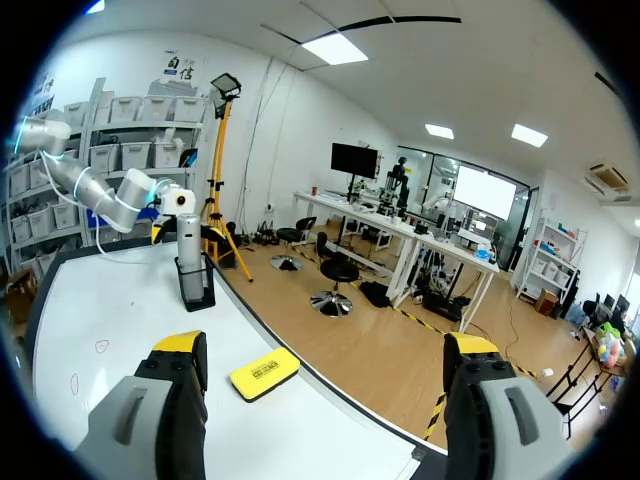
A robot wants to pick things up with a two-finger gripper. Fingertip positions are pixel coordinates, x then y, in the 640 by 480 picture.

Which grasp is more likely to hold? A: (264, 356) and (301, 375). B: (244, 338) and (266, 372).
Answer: A

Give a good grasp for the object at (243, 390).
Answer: [[245, 363], [286, 394]]

